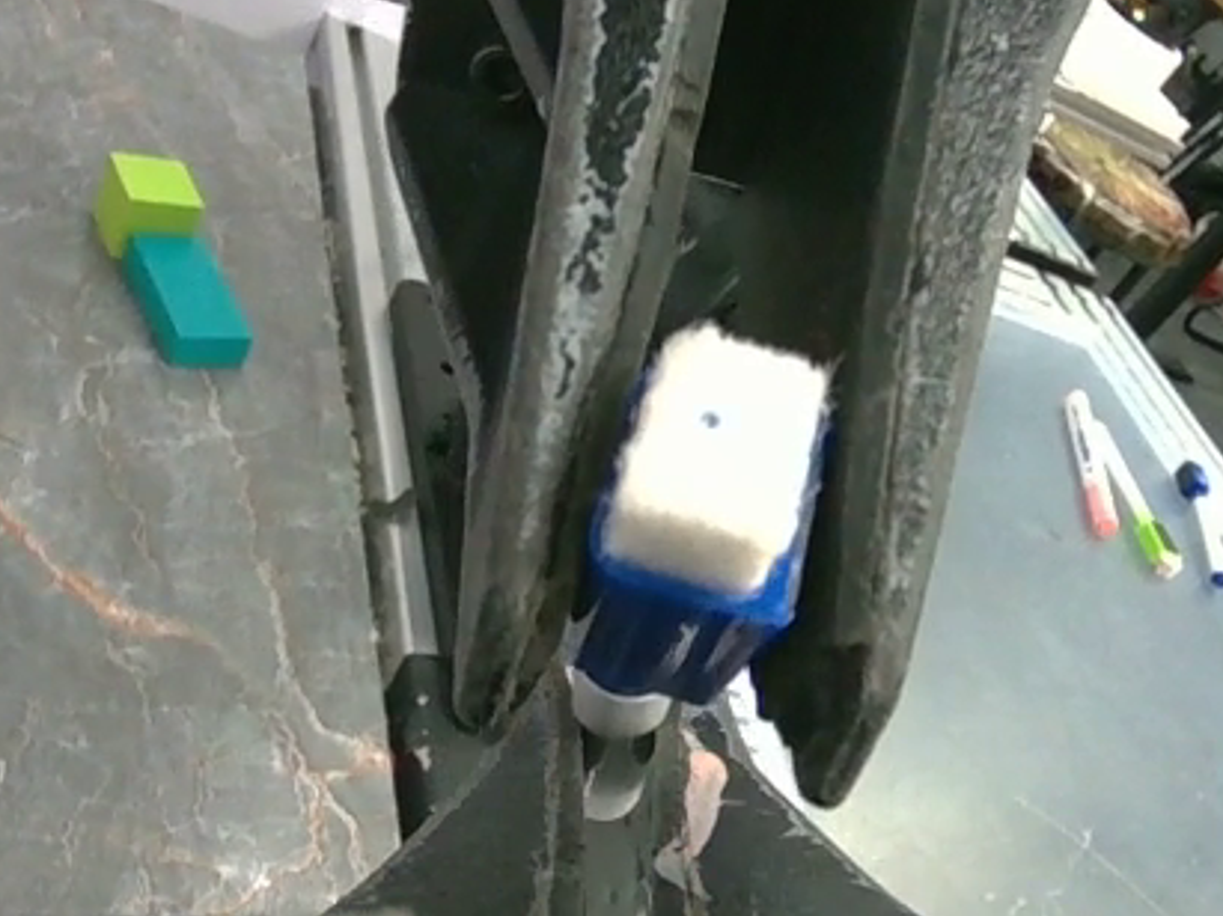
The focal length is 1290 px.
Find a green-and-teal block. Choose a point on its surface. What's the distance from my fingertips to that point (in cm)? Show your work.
Where the fingertips would meet: at (625, 688), depth ~ 14.9 cm
Green-and-teal block: at (144, 194), depth ~ 41.4 cm
Ahead = object depth - fingertip depth = 41.4 - 14.9 = 26.5 cm
Right of the fingertips ~ -15.9 cm
Down from the fingertips ~ -12.6 cm
Distance = sqrt(ahead**2 + right**2 + down**2) = sqrt(26.5**2 + (-15.9)**2 + (-12.6)**2) = 33.4 cm
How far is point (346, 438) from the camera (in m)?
0.42
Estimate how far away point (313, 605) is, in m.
0.37
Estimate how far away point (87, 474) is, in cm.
35.9
